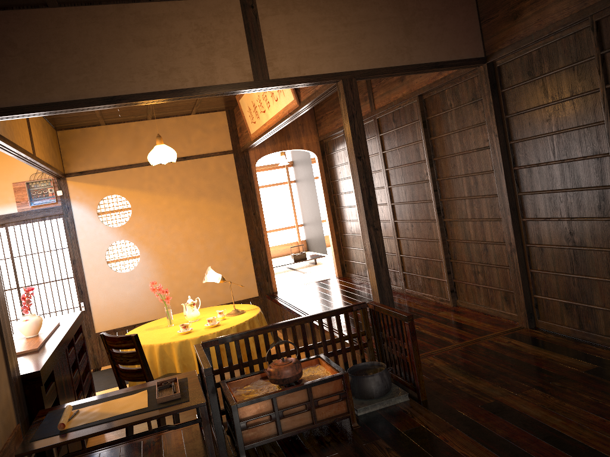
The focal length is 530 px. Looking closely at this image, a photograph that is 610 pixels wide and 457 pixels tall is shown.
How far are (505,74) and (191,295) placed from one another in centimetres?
487

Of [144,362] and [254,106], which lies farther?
[254,106]

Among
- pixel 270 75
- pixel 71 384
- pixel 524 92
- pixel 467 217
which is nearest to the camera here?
pixel 270 75

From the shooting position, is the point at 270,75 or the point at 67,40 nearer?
the point at 67,40

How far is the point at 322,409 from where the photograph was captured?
2812 millimetres

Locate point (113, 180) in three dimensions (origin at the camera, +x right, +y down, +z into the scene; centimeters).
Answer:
(-246, -42, 679)

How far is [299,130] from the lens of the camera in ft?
24.7

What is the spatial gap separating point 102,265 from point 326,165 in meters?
3.32

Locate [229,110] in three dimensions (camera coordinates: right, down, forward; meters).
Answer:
(-1.04, -1.40, 7.23)

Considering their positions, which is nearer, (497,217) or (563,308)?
(563,308)

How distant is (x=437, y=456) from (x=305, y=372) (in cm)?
92

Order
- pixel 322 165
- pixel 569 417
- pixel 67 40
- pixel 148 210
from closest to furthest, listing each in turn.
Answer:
1. pixel 569 417
2. pixel 67 40
3. pixel 148 210
4. pixel 322 165

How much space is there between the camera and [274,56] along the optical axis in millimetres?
3428

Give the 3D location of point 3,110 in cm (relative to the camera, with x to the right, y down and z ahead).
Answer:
(-169, -57, 296)

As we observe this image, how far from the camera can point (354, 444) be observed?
2646mm

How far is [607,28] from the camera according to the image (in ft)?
9.59

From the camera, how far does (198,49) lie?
3.29 meters

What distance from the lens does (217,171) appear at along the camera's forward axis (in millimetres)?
7180

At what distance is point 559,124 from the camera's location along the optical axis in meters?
3.43

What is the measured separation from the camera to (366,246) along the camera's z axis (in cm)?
366

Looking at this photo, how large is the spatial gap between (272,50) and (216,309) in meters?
3.03

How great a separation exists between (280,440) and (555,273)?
2.21 meters

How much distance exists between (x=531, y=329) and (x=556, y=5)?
2.25 meters
